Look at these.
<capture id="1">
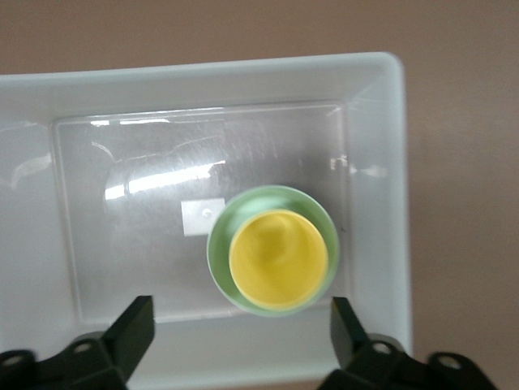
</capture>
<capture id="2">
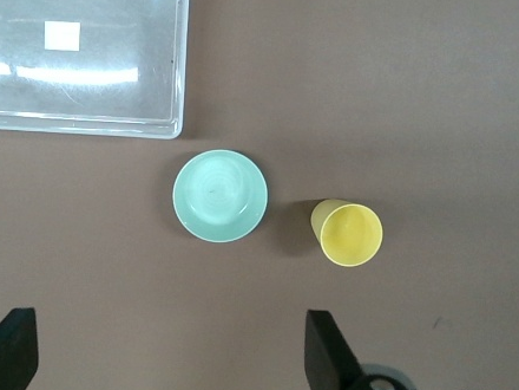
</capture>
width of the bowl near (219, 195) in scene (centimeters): 12.7
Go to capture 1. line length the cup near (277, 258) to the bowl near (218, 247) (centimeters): 6.5
